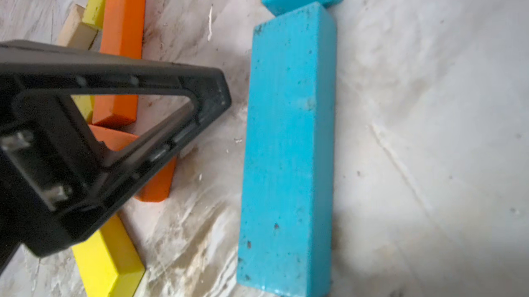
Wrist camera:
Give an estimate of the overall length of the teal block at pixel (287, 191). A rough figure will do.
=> close to 0.09m
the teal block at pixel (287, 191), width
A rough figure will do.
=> That'd be about 0.03m.
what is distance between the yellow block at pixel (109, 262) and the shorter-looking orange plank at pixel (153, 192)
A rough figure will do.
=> That's roughly 0.04m.
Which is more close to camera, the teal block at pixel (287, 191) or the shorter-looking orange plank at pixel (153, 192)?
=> Should be the teal block.
